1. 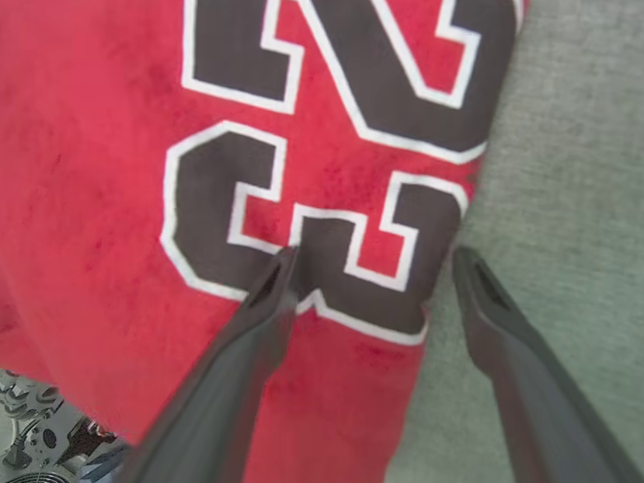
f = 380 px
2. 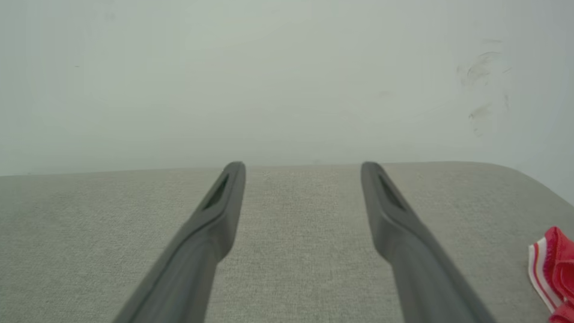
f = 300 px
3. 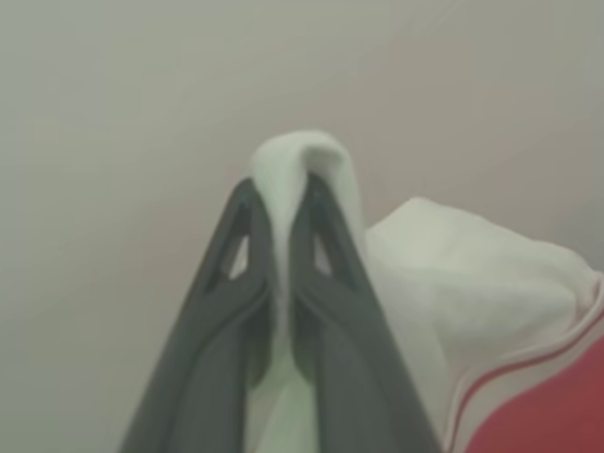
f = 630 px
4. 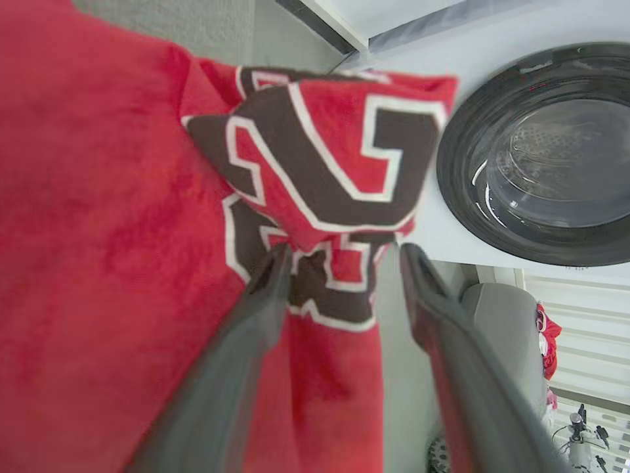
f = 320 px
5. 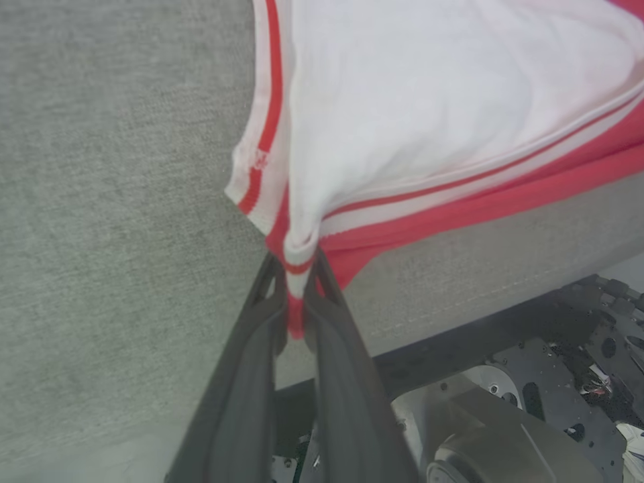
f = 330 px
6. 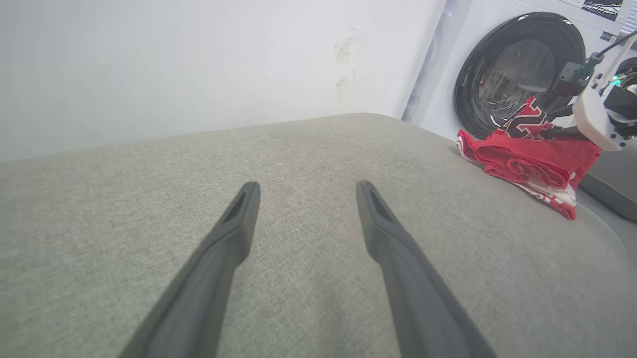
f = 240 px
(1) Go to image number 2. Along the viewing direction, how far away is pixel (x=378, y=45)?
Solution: About 567 millimeters
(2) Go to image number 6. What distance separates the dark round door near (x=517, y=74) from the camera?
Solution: About 918 millimeters
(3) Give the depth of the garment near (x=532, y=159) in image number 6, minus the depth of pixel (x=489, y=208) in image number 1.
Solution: 240 millimeters
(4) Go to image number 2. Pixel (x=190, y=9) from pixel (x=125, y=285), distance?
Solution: About 506 millimeters
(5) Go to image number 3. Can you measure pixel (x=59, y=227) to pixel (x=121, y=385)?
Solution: About 108 millimeters
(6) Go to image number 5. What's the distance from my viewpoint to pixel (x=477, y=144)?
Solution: About 137 millimeters
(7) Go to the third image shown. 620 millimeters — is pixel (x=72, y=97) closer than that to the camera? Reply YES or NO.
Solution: YES
